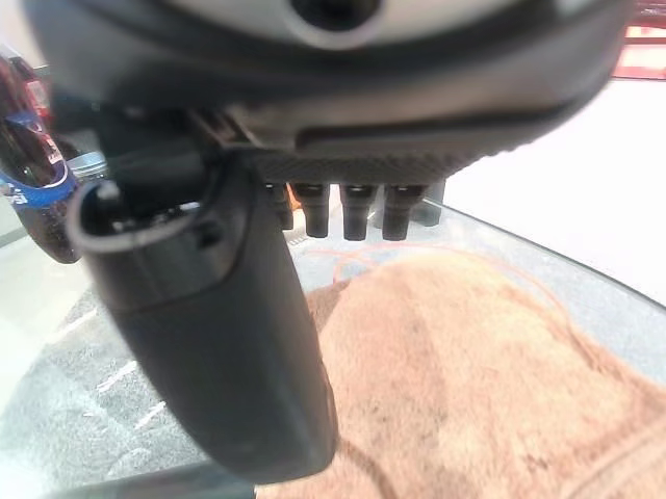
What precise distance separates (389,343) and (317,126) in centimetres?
19.5

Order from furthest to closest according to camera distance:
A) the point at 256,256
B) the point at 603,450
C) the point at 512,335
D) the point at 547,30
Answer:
the point at 512,335 → the point at 603,450 → the point at 256,256 → the point at 547,30

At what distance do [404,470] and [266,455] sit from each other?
11.6 cm

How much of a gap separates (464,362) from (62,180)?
386 mm

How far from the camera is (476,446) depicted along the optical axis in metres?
0.17

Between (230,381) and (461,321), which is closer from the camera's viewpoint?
(230,381)

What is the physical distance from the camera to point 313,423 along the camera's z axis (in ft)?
0.28

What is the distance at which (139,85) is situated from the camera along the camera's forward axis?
0.155 feet

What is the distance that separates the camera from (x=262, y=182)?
0.07 metres

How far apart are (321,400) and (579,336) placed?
0.710 ft

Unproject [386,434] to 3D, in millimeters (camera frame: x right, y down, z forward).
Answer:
(30, 99, 177)

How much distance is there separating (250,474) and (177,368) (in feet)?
0.14

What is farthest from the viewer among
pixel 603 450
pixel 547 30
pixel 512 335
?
pixel 512 335

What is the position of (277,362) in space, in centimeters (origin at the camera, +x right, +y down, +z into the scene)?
(-1.2, 2.3, 7.0)

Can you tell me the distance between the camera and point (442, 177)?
7.8cm

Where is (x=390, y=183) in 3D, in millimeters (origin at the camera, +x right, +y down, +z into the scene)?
(16, -20, 85)

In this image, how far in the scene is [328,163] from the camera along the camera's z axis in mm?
71

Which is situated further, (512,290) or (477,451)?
(512,290)

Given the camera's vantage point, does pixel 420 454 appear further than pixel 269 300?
Yes

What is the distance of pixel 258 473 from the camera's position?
0.274ft

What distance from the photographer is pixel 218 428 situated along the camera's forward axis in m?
0.07

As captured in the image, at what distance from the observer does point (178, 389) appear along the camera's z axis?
6.4 centimetres

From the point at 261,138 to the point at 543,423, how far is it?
0.21m
